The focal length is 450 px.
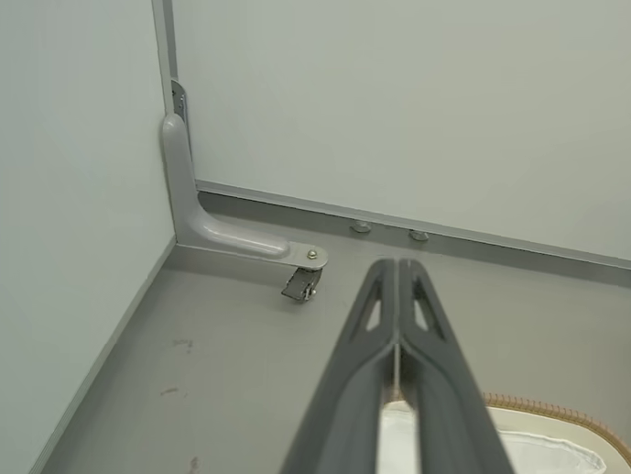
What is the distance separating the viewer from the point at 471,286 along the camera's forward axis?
2.437ft

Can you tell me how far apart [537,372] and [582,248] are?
25.0 centimetres

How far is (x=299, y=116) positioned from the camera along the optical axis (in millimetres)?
648

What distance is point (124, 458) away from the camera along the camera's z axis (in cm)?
50.1

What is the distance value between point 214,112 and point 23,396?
426 mm

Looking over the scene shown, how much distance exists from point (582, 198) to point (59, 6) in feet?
2.262

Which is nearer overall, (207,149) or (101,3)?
(101,3)

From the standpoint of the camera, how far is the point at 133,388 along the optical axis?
1.848 ft

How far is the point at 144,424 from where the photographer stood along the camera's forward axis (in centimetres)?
53.2

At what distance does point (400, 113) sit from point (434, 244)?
0.294m

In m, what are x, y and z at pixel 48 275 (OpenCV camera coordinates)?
(-0.211, 0.031, 0.388)

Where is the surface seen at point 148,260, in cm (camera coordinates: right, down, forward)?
(-19.9, 2.9, 57.7)

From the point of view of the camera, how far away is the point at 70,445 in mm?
510

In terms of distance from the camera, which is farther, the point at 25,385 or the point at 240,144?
the point at 240,144

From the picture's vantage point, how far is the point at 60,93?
0.361m

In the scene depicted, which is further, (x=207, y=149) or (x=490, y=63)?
(x=207, y=149)

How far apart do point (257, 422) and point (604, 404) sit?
489mm

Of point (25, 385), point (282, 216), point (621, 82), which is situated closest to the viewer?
point (25, 385)

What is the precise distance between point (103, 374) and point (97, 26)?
15.53 inches

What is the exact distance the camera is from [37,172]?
1.157 feet

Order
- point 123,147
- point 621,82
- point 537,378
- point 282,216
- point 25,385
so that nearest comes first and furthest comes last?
point 25,385 < point 123,147 < point 621,82 < point 537,378 < point 282,216

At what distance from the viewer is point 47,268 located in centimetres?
38.4

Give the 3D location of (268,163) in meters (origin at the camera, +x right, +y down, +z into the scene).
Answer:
(-0.067, -0.113, 0.704)
